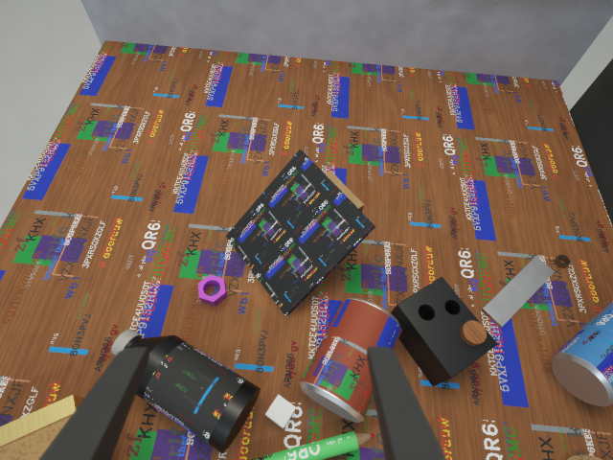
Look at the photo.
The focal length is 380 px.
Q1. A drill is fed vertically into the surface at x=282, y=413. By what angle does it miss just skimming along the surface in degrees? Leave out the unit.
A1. 90

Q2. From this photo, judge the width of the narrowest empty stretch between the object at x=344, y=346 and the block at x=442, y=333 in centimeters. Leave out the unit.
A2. 0.7

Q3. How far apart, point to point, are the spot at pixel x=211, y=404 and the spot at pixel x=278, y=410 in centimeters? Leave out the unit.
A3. 7.7

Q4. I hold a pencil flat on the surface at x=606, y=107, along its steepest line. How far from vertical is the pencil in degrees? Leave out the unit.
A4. 0

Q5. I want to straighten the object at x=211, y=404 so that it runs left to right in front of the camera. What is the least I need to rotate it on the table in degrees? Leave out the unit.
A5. 29

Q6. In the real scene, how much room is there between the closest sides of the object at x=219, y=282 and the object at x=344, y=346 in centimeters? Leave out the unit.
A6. 13.3

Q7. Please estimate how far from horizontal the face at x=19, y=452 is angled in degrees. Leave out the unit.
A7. 20

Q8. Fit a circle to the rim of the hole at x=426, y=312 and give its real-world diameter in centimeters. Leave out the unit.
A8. 1.9

